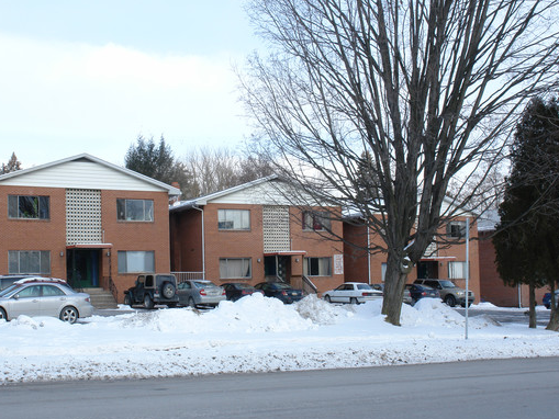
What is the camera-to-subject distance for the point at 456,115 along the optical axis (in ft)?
64.6

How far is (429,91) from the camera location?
1993cm

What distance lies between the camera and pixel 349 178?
2087cm

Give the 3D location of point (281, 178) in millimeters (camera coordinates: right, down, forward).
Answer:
(65, -929, 21355)

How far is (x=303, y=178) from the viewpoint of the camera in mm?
21167

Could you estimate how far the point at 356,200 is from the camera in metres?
21.1

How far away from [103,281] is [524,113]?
27649 millimetres

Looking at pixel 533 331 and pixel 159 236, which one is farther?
pixel 159 236

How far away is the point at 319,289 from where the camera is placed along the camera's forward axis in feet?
155

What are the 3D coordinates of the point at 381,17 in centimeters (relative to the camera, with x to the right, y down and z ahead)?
(280, -528, 1967)

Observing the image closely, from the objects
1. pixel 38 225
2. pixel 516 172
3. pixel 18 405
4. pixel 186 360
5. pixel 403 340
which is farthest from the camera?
pixel 38 225

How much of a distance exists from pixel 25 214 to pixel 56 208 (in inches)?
63.9

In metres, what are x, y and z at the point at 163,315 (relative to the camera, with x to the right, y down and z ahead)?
(-3.14, 2.86, 19.46)

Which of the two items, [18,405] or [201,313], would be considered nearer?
[18,405]

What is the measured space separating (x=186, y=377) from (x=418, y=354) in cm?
574

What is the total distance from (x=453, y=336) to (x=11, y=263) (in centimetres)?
2646

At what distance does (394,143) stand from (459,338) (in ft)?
18.6

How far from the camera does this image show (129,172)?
41.8 meters

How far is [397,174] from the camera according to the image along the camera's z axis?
21117 mm

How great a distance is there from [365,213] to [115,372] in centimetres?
1082

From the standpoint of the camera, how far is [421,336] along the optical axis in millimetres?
19531

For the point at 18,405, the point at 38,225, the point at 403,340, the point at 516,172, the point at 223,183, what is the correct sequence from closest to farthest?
the point at 18,405 < the point at 403,340 < the point at 516,172 < the point at 38,225 < the point at 223,183
